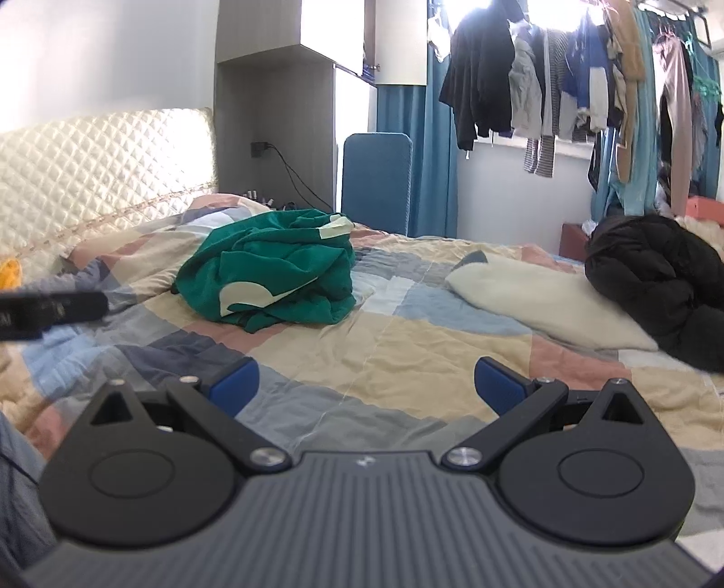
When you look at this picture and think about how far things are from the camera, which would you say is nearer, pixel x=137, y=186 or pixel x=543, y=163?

pixel x=137, y=186

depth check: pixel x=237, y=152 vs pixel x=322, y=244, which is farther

pixel x=237, y=152

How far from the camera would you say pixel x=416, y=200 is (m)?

2.43 m

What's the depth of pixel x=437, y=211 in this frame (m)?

2.53 m

